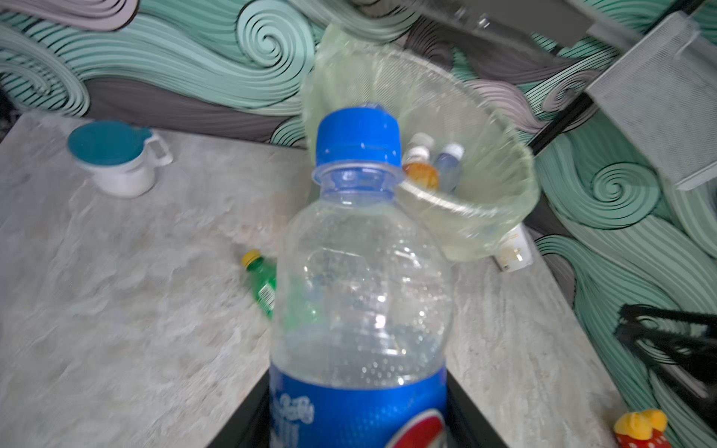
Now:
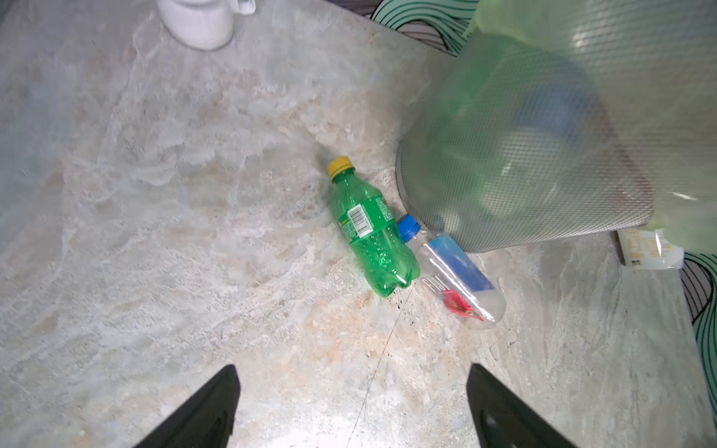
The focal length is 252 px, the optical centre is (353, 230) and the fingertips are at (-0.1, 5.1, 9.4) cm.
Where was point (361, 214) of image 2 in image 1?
[269, 291]
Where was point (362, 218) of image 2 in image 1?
[270, 294]
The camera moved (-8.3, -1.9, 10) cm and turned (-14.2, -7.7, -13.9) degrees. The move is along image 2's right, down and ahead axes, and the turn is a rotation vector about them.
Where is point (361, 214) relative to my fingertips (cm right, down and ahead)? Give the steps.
Match in image 1: (269, 291)
Lens distortion: small
With the camera's turn undone = (269, 291) rotated by (14.2, 7.7, 13.9) degrees = (302, 210)
Parallax in x = 302 - 361 = -59 px
Pixels from centre = 302 - 353 = -51 px
Depth = (focal length · move right - pixels from centre · move ahead) / parallax = (252 · (-8.3) - (-51) · 10) / (-59) = (-2091.6 - (-510)) / (-59) = -1581.6 / (-59) = 26.8 cm
Right of the camera ≈ 0.9 cm
Down from the camera ≈ -1.5 cm
Offset = (right, down, depth) - fingertips = (0.9, -1.5, 26.8) - (-0.1, 5.1, 9.4) = (1.0, -6.6, 17.4) cm
If I closed now, would that point be between the fingertips? no
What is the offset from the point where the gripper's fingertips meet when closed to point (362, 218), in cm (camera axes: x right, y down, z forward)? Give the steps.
Match in image 1: (270, 294)
Lens distortion: small
With the camera's turn undone = (270, 294) rotated by (14.2, 7.7, 13.9) degrees = (303, 213)
Parallax in x = 303 - 362 = -59 px
Pixels from centre = 303 - 353 = -50 px
Depth = (focal length · move right - pixels from centre · move ahead) / parallax = (252 · (-8.3) - (-50) · 10) / (-59) = (-2091.6 - (-500)) / (-59) = -1591.6 / (-59) = 27.0 cm
Right of the camera ≈ 0.9 cm
Down from the camera ≈ -1.1 cm
Offset = (right, down, depth) - fingertips = (0.9, -1.1, 27.0) - (-0.1, 5.1, 9.4) = (1.0, -6.2, 17.6) cm
If I closed now, would that point be between the fingertips? no
